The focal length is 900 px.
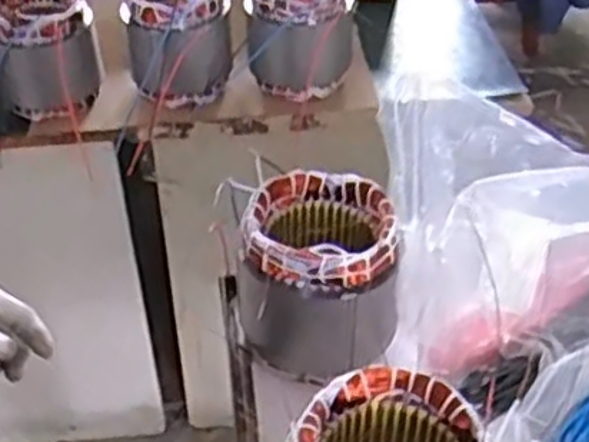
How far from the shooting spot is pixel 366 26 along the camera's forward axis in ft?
5.28

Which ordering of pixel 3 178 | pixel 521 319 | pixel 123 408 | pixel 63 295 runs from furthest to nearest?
pixel 123 408 > pixel 63 295 > pixel 3 178 > pixel 521 319

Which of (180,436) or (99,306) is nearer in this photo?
(99,306)

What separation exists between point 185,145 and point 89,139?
0.15m

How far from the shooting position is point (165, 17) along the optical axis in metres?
1.31

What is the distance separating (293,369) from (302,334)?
3.9 centimetres

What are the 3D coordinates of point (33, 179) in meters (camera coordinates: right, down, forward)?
(-0.416, -0.066, 1.416)

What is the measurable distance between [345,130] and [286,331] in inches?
23.85

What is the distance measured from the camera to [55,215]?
4.795 feet

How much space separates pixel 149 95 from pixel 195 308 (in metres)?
0.52

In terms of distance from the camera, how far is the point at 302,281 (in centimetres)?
80.2

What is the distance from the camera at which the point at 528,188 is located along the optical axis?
2.678ft

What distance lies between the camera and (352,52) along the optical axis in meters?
1.46

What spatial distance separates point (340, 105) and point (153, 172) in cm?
31.9

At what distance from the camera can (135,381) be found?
1.78m

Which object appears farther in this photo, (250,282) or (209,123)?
(209,123)

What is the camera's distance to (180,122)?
4.563ft

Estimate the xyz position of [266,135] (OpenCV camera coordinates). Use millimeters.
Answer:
(-44, -134, 1410)

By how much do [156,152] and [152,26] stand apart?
20.6 centimetres

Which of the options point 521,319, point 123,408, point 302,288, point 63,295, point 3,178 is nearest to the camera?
point 302,288

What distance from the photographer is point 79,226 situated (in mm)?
1479

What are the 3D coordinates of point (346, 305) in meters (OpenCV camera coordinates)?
(0.048, 0.078, 0.827)

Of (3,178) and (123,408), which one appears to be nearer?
(3,178)
